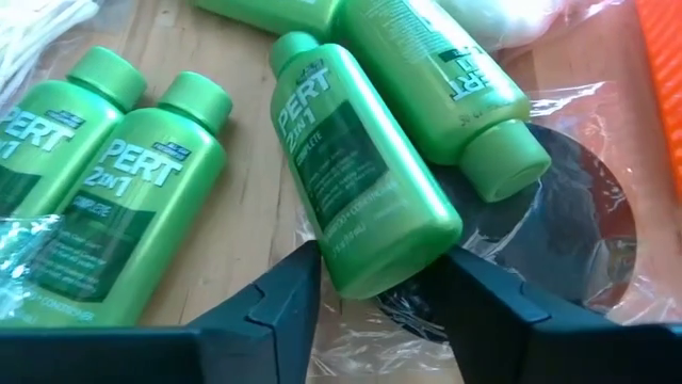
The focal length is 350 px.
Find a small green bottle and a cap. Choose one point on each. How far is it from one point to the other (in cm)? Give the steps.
Small green bottle: pixel (58, 126), depth ≈ 11.3 cm
Cap: pixel (505, 161), depth ≈ 10.3 cm
Gap in the image plane ≈ 14.4 cm
Depth gap = 11.3 - 10.3 = 1.0 cm
Straight-line distance = sqrt(gap in the image plane^2 + depth gap^2) = sqrt(14.4^2 + 1.0^2) = 14.4 cm
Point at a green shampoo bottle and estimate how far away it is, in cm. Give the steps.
Location: (150, 175)
Edge pixels: (76, 186), (179, 244)
Apparent span = sqrt((179 - 76)^2 + (244 - 186)^2) = 118 px
Physical span ≈ 3.5 cm
Distance from the camera = focal length * physical span / apparent span = 350 * 3.5 / 118 = 10.4 cm
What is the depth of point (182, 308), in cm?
11.3
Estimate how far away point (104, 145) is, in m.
0.112
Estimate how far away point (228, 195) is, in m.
0.127
